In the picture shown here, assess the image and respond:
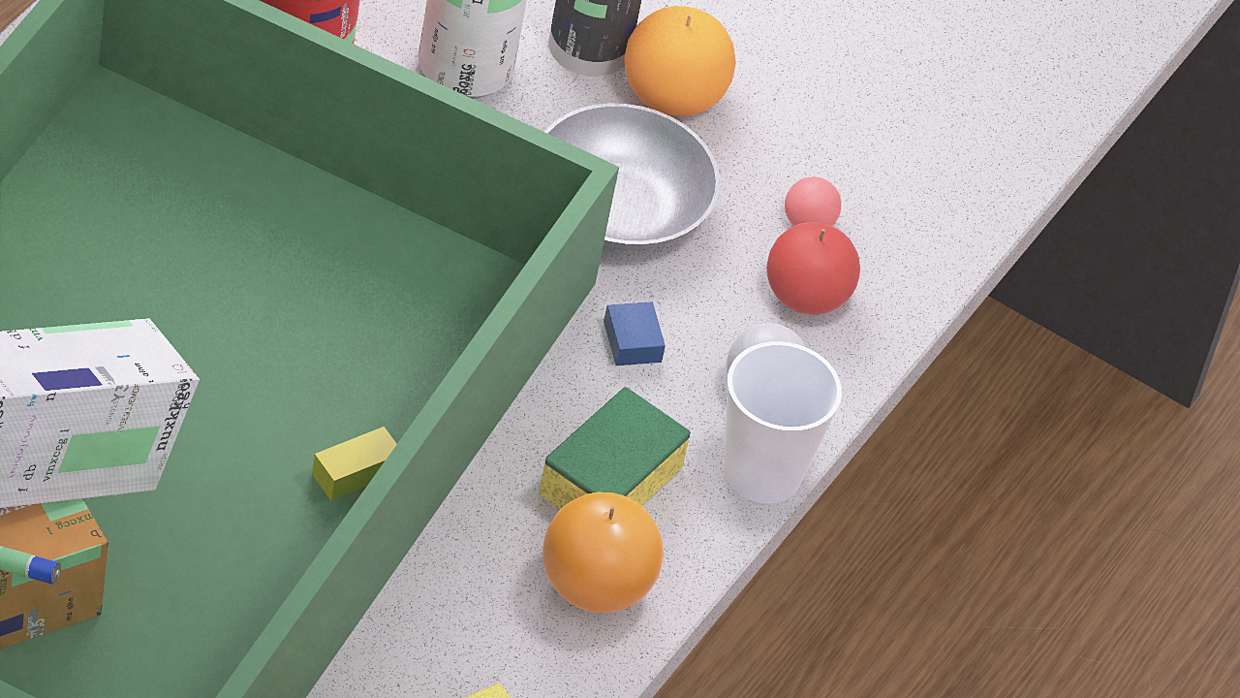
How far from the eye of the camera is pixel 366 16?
11.823ft

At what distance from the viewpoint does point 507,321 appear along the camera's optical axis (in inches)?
128.95

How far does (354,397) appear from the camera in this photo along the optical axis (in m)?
3.368

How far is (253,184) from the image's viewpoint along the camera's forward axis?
3.480 m

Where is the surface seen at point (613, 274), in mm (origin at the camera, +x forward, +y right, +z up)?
(3476, -4, 51)

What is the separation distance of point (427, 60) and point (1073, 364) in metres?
1.087

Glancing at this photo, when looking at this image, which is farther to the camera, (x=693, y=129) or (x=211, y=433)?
(x=693, y=129)

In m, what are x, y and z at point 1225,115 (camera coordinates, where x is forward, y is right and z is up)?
(4.212, 0.507, 0.195)

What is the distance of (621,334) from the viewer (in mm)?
3418

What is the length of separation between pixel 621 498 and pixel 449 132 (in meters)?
0.310

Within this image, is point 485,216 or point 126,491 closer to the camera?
point 126,491

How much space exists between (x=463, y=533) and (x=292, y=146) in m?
0.345

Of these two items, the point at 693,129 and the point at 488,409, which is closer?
the point at 488,409

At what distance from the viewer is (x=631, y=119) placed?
3.540 m

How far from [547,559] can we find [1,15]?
1477 mm

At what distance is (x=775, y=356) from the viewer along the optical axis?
10.958 ft

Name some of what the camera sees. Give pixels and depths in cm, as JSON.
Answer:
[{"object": "bowl", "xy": [649, 171], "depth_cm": 353.8}, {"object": "block", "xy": [634, 333], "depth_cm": 342.0}]

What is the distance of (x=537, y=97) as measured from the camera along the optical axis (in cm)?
357.6
